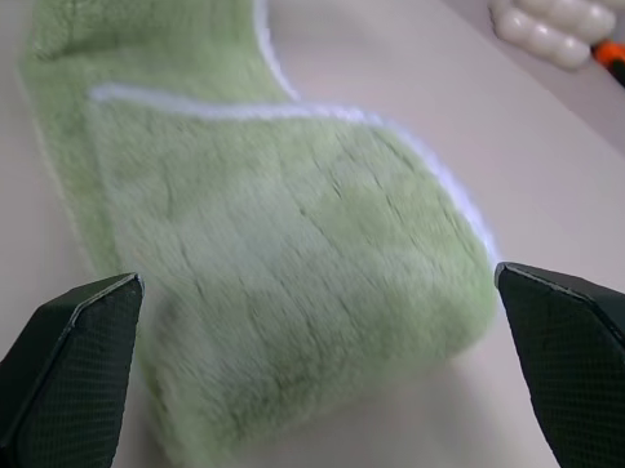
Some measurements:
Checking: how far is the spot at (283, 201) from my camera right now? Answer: The camera is 14.9 cm from the spot at (283, 201).
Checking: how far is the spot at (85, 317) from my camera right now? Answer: The camera is 7.3 cm from the spot at (85, 317).
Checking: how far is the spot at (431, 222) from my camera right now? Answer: The camera is 15.0 cm from the spot at (431, 222).
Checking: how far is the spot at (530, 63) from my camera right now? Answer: The camera is 44.3 cm from the spot at (530, 63).
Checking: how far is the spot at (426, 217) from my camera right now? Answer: The camera is 15.0 cm from the spot at (426, 217).
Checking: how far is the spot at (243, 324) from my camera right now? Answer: The camera is 11.6 cm from the spot at (243, 324).
